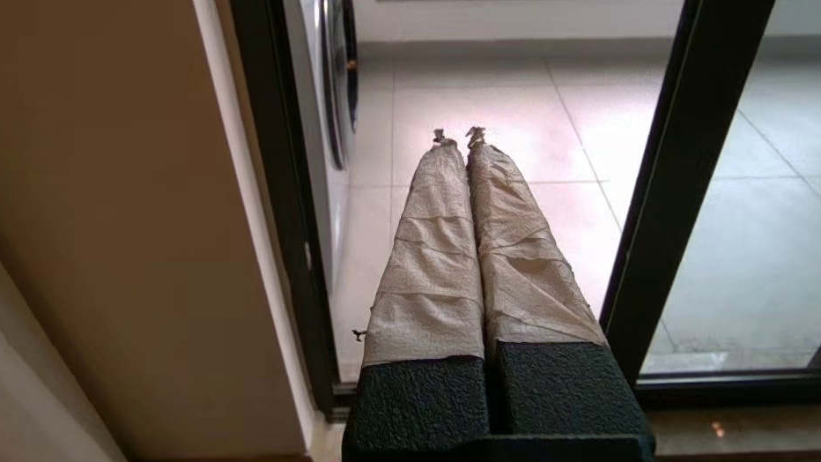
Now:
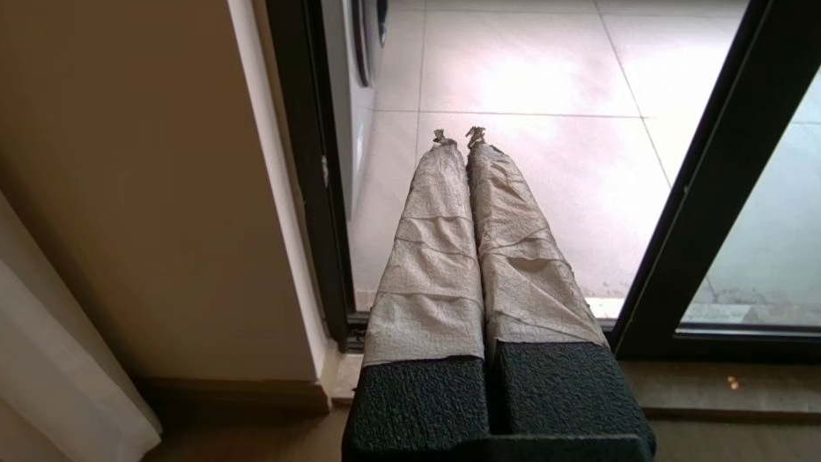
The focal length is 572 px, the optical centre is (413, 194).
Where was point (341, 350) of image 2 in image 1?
[328, 421]
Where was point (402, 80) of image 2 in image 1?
[374, 156]
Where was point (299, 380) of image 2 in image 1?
[289, 453]
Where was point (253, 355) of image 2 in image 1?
[245, 432]
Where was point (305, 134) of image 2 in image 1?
[290, 224]
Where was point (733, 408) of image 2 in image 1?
[696, 452]
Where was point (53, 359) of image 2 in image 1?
[60, 447]
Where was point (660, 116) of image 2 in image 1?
[615, 179]
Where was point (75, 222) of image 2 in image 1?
[80, 315]
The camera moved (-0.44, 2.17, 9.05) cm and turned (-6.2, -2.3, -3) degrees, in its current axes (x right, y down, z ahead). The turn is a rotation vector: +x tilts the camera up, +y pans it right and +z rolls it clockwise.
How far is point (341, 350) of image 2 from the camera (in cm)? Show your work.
Match in image 1: (328, 421)
Lens distortion: small
Corrected for the turn = (328, 421) rotated by (6.2, 2.3, 3) degrees = (344, 347)
Parallax in x = 344 - 341 = 3 px, too small to triangulate
Estimated depth ≈ 101.6 cm
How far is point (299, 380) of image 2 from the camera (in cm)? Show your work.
Match in image 1: (289, 453)
Lens distortion: small
Corrected for the turn = (289, 453) rotated by (6.2, 2.3, 3) degrees = (306, 374)
Parallax in x = 306 - 299 = 7 px, too small to triangulate
Estimated depth ≈ 92.0 cm
